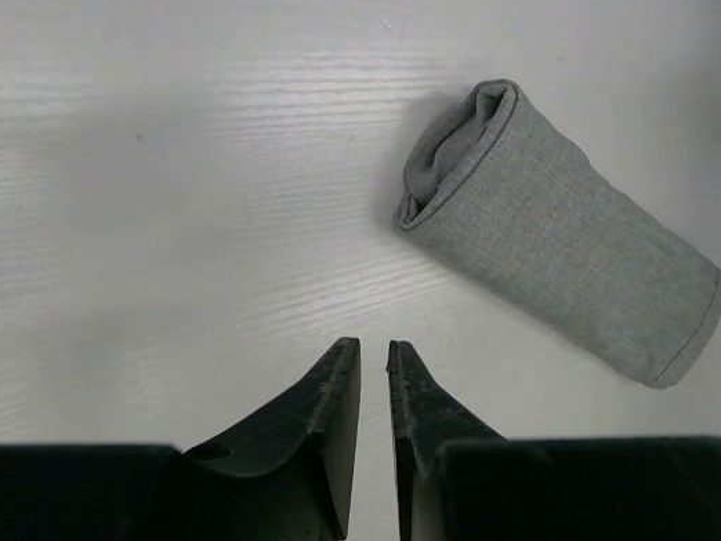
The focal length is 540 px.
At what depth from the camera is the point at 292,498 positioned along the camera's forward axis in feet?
0.198

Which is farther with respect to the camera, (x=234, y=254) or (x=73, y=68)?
(x=234, y=254)

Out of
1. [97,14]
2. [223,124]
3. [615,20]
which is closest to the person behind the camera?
[97,14]

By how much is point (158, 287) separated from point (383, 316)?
0.110 m

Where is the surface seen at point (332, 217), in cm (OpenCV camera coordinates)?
(-1.3, -2.5, 26.0)

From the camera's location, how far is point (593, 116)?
0.318 meters

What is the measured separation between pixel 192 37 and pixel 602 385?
1.083 feet

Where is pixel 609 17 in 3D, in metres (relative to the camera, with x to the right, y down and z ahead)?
(0.145, -0.148, 0.309)

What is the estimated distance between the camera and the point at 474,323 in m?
0.309

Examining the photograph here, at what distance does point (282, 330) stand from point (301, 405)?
0.166 m

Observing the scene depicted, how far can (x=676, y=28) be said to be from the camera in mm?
333

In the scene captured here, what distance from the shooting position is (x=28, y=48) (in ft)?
0.654

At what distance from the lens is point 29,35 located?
0.199 metres

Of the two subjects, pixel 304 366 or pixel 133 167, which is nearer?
pixel 133 167

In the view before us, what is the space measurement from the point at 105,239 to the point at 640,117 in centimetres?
31.3

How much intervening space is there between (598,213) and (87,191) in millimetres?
254

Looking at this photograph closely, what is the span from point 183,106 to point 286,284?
88 millimetres

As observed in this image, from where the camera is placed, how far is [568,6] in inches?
11.60

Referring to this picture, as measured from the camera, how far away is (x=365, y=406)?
0.288 meters

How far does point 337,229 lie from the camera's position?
0.861ft

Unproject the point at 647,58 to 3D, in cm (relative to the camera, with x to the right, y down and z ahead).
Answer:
(17.9, -13.2, 32.8)

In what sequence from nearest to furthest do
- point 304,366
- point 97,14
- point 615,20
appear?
point 97,14, point 304,366, point 615,20

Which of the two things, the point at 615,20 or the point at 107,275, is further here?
the point at 615,20
